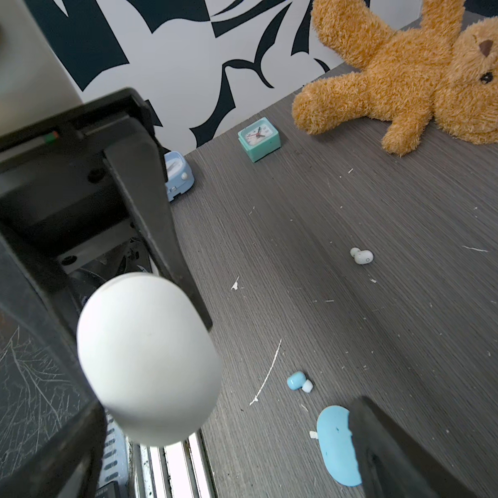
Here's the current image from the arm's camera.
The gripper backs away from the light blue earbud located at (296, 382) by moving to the left.
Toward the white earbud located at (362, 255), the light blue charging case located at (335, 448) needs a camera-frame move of 0.069 meters to the right, 0.164 meters up and 0.095 meters forward.
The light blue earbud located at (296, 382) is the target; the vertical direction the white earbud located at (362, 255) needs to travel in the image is down.
